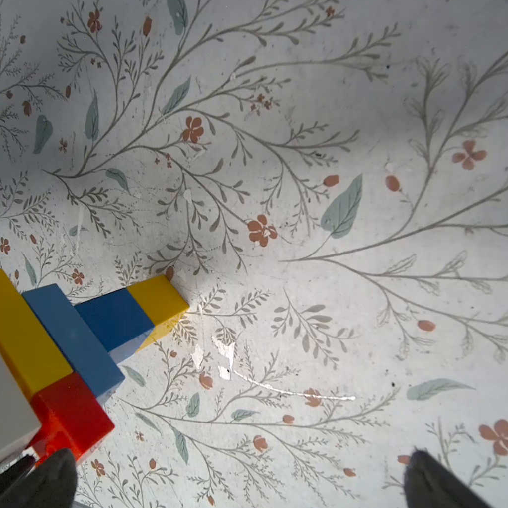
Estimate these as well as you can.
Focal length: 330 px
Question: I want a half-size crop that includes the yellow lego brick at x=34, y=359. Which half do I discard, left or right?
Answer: Right.

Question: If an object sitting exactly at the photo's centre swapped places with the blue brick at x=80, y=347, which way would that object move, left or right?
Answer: Left.

